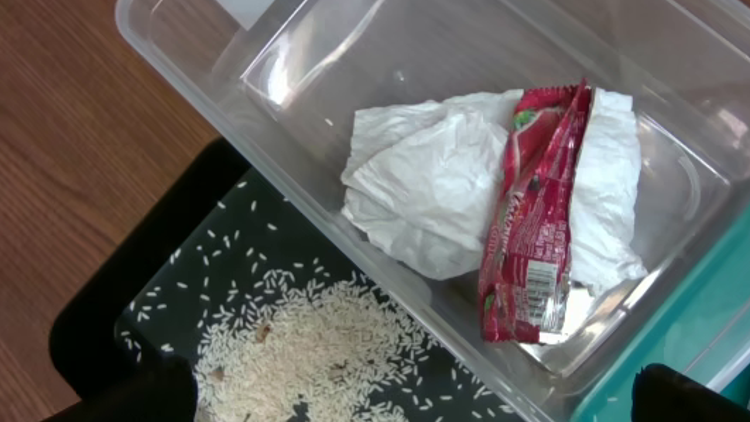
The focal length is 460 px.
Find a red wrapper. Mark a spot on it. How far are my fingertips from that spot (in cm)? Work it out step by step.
Where the fingertips would meet: at (411, 381), depth ≈ 9.5 cm
Red wrapper: at (523, 280), depth ≈ 23.9 cm
Ahead = object depth − fingertip depth = 23.9 − 9.5 = 14.4 cm
Right of the fingertips ≈ 5.6 cm
Down from the fingertips ≈ -0.2 cm
Straight-line distance = √(ahead² + right² + down²) = √(14.4² + 5.6² + (-0.2)²) = 15.5 cm
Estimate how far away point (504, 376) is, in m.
0.199
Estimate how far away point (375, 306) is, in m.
0.296
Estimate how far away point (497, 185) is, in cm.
23.9
